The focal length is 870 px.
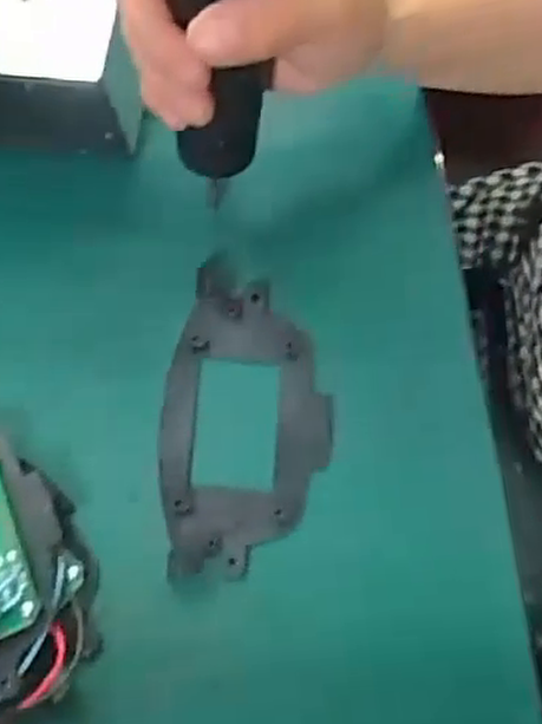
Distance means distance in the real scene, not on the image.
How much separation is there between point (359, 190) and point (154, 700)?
232 mm

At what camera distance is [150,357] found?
15.29 inches

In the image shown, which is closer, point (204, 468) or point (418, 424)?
point (204, 468)

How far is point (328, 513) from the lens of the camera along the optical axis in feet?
1.331

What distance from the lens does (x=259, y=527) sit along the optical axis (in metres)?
0.360

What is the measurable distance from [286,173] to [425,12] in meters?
0.097

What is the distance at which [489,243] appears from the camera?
21.94 inches

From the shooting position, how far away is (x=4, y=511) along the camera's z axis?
1.122ft

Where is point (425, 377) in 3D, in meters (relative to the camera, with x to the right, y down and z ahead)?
(0.072, 0.006, 0.413)

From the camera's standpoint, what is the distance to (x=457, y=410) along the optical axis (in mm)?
412

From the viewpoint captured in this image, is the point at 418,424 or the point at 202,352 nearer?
the point at 202,352

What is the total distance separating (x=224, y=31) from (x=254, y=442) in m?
0.177

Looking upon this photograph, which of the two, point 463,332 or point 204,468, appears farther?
point 463,332

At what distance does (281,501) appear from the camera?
1.193 ft

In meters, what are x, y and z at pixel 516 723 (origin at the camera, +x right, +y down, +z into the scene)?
(0.097, 0.141, 0.370)

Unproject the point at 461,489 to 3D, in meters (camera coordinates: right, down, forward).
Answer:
(0.085, 0.056, 0.408)

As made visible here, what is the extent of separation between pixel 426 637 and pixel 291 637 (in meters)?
0.058

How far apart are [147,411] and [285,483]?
0.070 metres

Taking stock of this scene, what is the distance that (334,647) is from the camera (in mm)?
386

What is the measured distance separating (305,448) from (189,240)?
0.105 m

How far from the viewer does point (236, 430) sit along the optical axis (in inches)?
14.58
